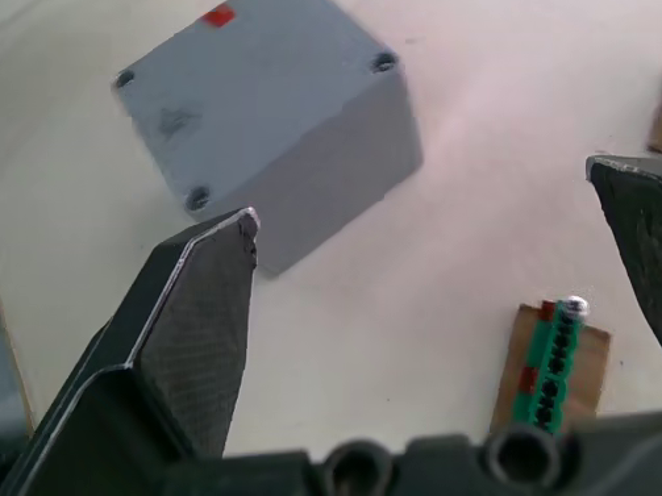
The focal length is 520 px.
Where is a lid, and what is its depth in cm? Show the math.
Pixel: (246, 82)
Edge pixels: (153, 155), (353, 21)
Size in the image = √((353 − 153)² + (155 − 21)²) = 241 px
Real size ≈ 7.3 cm
Depth = focal length × real size / size in the image = 520 × 7.3 / 241 = 15.8 cm
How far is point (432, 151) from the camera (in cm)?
19.7
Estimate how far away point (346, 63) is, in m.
0.153
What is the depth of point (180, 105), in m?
0.156
